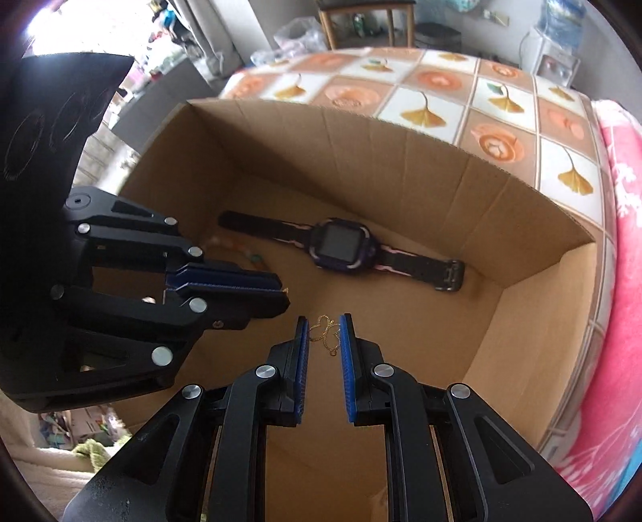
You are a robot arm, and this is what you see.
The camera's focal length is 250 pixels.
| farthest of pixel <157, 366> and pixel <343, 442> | pixel <343, 442> |
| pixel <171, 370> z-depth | 3 inches |
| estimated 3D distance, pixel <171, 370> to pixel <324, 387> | 5 inches |
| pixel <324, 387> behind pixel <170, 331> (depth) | 3 inches |
